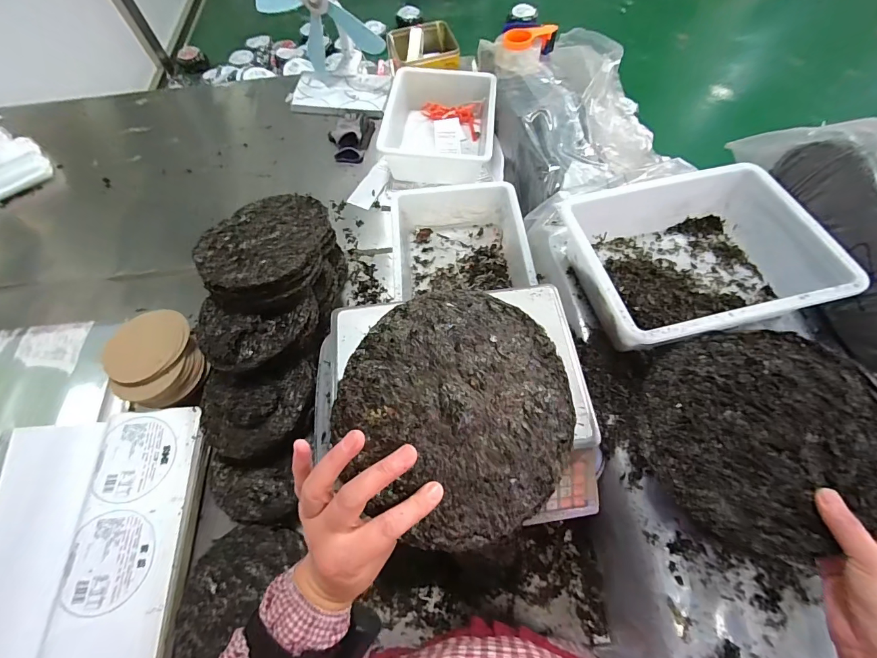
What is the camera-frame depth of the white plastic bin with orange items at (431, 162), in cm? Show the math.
Edges: (377, 135), (494, 135)
True size across the view ≈ 32.2 cm
Size in the image = 494 - 377 = 117 px
Focal length ≈ 390 px
Distance from the camera = focal length · true size / size in the image = 390 · 32.2 / 117 = 107.3 cm
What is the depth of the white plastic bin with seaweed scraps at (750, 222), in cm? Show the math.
Edges: (578, 280), (825, 229)
True size across the view ≈ 41.5 cm
Size in the image = √((825 - 578)² + (280 - 229)²) = 252 px
Distance from the camera = focal length · true size / size in the image = 390 · 41.5 / 252 = 64.2 cm
